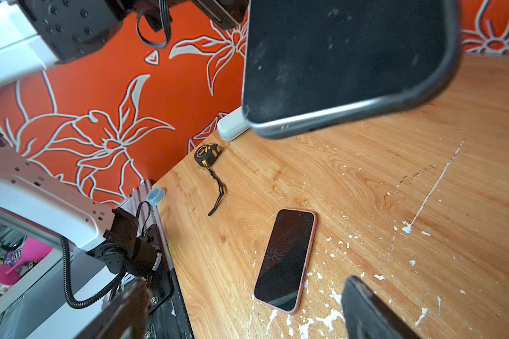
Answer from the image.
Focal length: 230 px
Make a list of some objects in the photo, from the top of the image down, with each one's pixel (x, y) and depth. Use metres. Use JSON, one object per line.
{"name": "white plastic object", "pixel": [232, 125], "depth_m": 0.647}
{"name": "black tape measure", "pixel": [206, 155], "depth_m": 0.633}
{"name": "white plastic object", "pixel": [156, 194], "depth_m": 0.676}
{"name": "smartphone", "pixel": [279, 285], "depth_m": 0.355}

